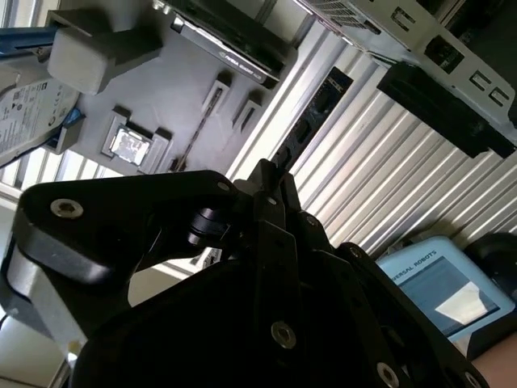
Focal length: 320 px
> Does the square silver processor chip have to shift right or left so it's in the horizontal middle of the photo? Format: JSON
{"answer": "right"}
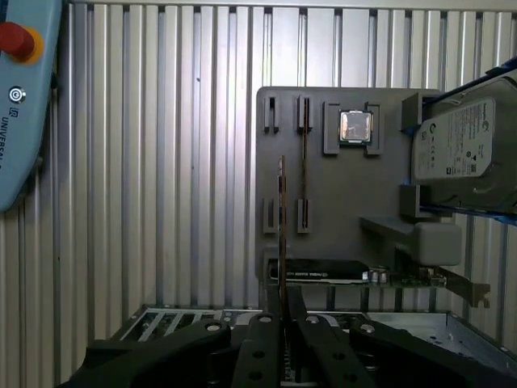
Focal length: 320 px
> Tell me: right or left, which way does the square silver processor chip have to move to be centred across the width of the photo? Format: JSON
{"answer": "left"}
